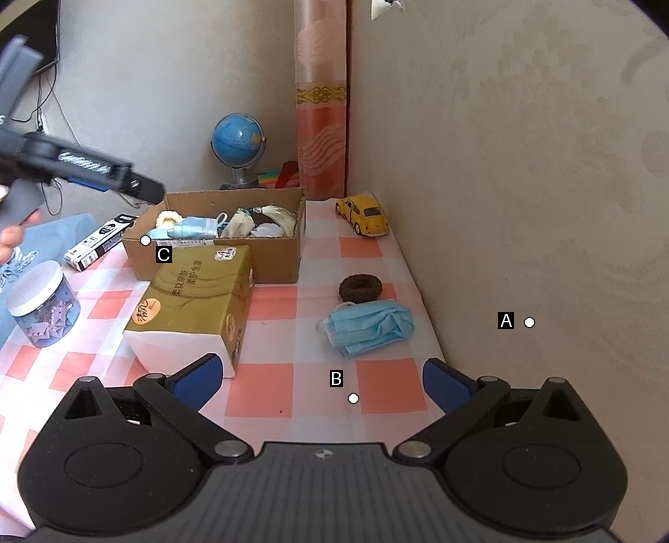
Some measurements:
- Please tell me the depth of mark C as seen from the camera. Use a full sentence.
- The z-distance from the camera to mark C is 0.325 m.
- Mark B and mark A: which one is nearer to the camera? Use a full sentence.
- Between mark B and mark A, the one that comes first in depth is mark A.
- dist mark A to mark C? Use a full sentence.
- A straight line from mark A to mark C would be 0.385 m long.
